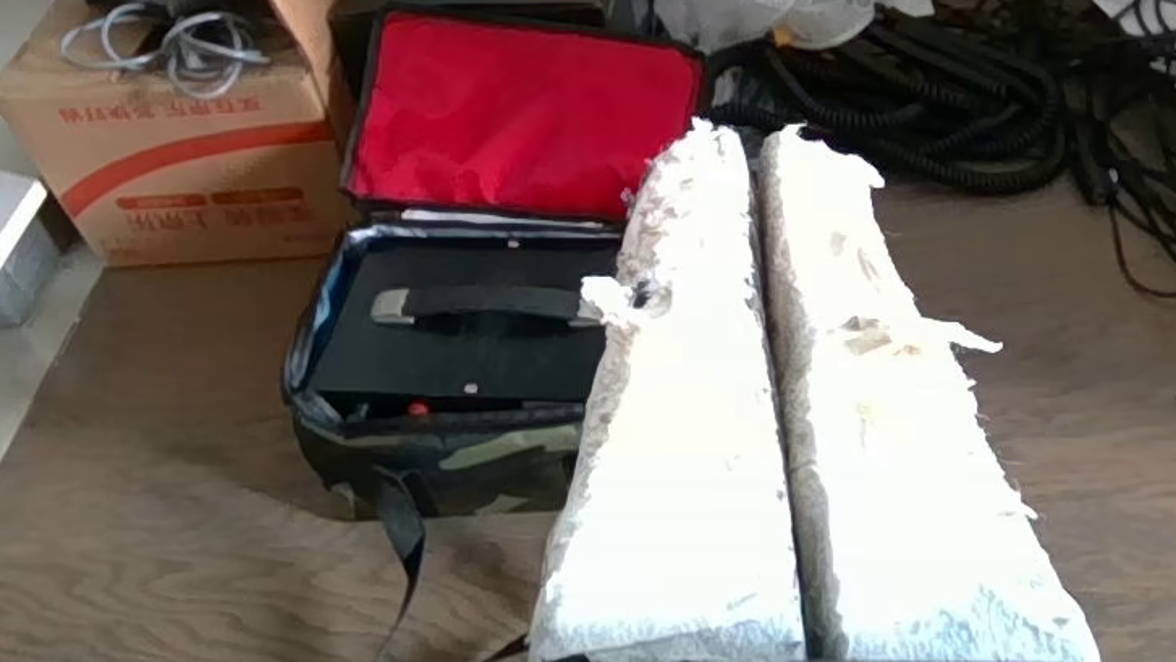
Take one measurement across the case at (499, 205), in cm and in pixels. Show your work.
Real size: about 41.3 cm
Edge pixels: (420, 505), (548, 25)
Size in the image = sqrt((548 - 420)^2 + (505 - 25)^2) = 497 px
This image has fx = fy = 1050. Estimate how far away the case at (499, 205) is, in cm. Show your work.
Distance from the camera = focal length * real size / size in the image = 1050 * 41.3 / 497 = 87.3 cm
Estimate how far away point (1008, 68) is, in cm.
110.4
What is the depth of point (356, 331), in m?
0.806
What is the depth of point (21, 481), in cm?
92.2
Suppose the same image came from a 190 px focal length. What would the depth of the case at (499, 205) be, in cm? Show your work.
Distance from the camera = focal length * real size / size in the image = 190 * 41.3 / 497 = 15.8 cm
